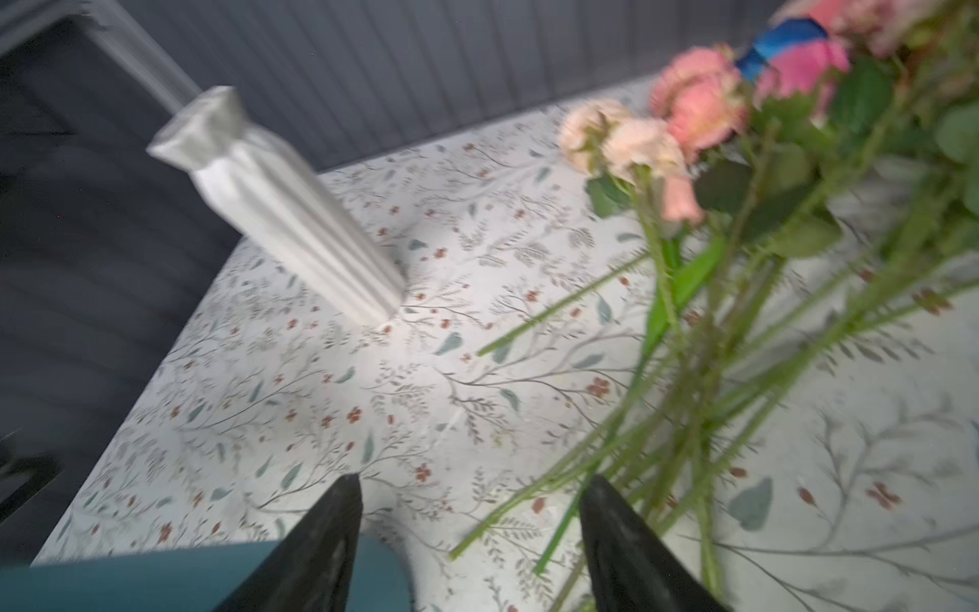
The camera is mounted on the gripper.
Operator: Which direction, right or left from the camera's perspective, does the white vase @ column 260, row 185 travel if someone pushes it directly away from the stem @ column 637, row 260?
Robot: Left.
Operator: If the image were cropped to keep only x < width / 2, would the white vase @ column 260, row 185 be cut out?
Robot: No.
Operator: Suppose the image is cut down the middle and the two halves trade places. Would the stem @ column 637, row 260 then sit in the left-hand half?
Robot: Yes.
